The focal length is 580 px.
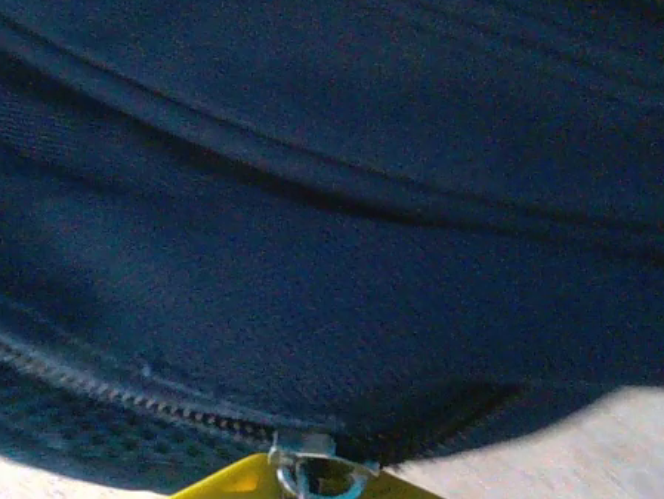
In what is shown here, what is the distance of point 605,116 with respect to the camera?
136 millimetres

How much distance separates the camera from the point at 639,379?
12.3 centimetres

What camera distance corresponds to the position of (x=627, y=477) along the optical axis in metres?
0.159

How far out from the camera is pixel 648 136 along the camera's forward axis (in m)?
0.135

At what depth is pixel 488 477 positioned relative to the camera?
167 mm

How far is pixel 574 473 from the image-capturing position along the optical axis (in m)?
0.162

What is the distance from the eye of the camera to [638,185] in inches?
5.29

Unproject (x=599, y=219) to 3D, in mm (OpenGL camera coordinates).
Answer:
(60, 7, -134)

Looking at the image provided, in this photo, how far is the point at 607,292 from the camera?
0.130 metres

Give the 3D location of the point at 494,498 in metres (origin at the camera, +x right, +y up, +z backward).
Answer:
(0.047, -0.072, -0.167)

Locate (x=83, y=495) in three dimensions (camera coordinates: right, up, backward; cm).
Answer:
(-9.0, -8.9, -20.0)

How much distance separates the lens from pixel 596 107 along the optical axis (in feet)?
0.447
